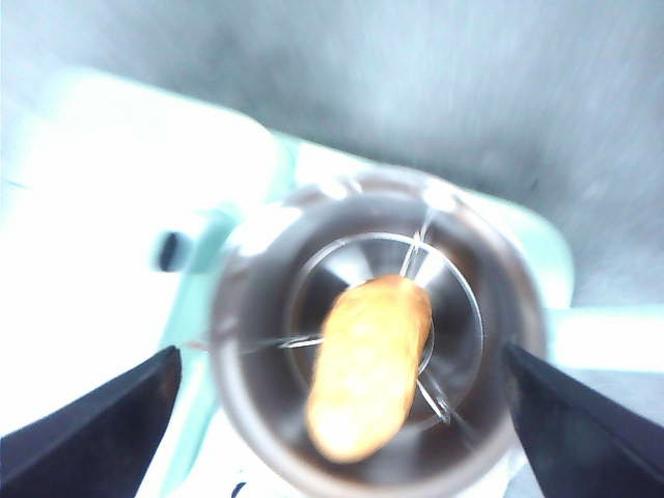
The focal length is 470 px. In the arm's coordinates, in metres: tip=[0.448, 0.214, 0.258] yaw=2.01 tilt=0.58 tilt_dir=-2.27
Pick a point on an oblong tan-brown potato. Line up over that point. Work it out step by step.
Oblong tan-brown potato: pixel (377, 326)
Where the gripper would land: (388, 345)
Offset right in the picture ≈ -0.005 m
Offset up in the picture ≈ 0.008 m
Picture right, in the arm's axes = (cos(yaw), sin(yaw)) = (cos(2.01), sin(2.01)) = (-0.425, 0.905)
Picture up, in the arm's axes = (-sin(yaw), cos(yaw)) = (-0.905, -0.425)
Move = offset right × picture right + offset up × picture up = -0.005 × (-0.425, 0.905) + 0.008 × (-0.905, -0.425) = (-0.005, -0.008) m
New position = tip + move = (0.448, 0.214) + (-0.005, -0.008) = (0.443, 0.206) m
Length of the move = √((-0.005)² + (-0.008)²) = 0.009 m
Lined up before moving (within 0.02 m)? 0.009 < 0.02, so yes
